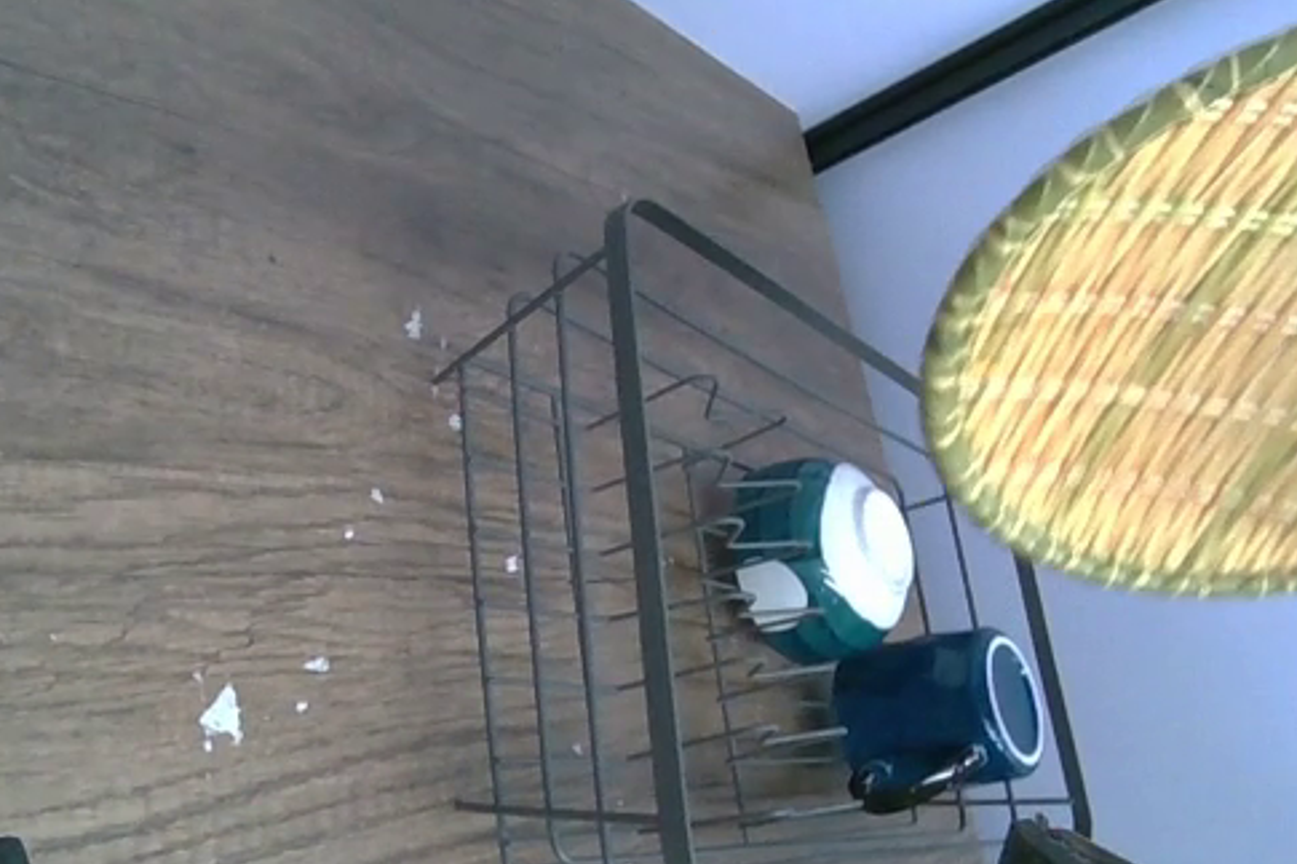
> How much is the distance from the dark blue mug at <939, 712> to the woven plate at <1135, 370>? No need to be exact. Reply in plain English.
I'd say 0.33 m.
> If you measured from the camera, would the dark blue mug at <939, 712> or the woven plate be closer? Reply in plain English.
That would be the woven plate.
